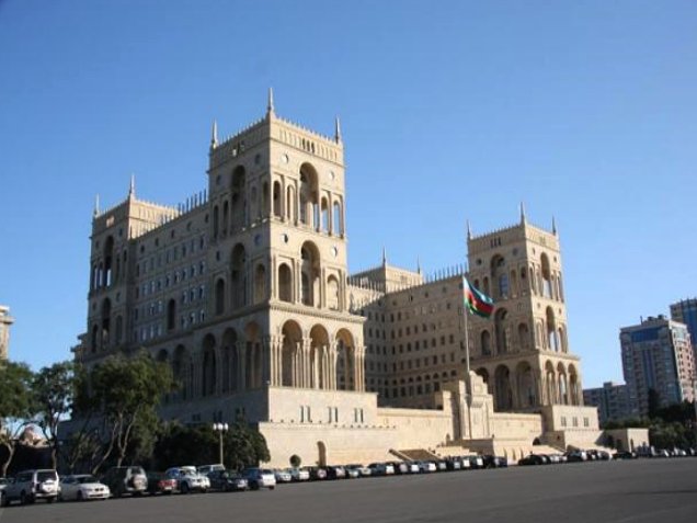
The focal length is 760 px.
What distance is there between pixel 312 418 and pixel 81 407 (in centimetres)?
2030

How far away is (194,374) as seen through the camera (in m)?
78.7

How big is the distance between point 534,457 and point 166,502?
52.6 meters

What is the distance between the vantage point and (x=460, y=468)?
228 feet

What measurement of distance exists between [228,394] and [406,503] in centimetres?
4546

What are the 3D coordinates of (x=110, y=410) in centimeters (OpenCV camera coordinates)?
(-1822, 1139, 5787)

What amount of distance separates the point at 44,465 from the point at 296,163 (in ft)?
135

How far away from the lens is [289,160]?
77.2 m

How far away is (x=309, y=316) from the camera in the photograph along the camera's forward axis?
73.0 metres

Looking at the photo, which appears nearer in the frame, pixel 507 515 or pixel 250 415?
pixel 507 515

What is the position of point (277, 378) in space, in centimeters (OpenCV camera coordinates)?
(-643, 1066, 6887)

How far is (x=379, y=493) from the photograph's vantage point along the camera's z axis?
1330 inches

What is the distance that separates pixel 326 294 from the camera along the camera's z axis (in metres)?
78.4

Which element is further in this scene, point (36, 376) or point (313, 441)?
point (313, 441)

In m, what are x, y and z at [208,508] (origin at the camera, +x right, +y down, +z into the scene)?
(-5.39, 9.51, 29.20)

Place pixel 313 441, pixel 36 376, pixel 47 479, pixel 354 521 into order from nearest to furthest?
pixel 354 521, pixel 47 479, pixel 36 376, pixel 313 441

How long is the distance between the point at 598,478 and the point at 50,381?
39.7 meters

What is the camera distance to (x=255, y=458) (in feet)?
196

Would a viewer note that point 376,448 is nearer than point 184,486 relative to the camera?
No

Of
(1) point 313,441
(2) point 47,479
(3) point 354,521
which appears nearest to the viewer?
(3) point 354,521

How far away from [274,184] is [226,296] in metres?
12.5

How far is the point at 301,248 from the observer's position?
7625 cm

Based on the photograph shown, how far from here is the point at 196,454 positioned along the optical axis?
197 ft
